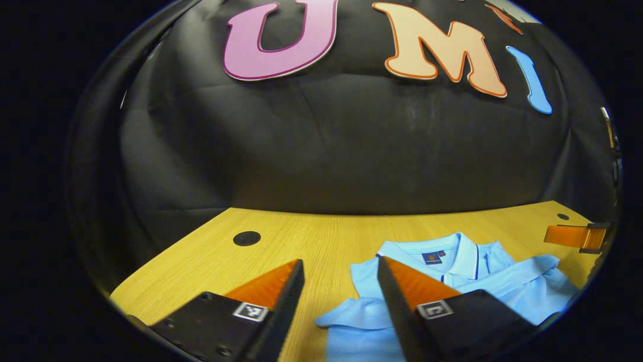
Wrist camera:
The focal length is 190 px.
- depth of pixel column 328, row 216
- 40.2 cm from the camera.
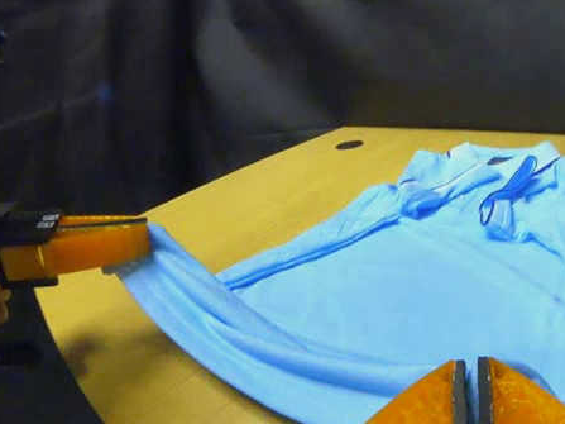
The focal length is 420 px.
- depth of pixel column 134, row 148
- 98.2 cm from the camera.
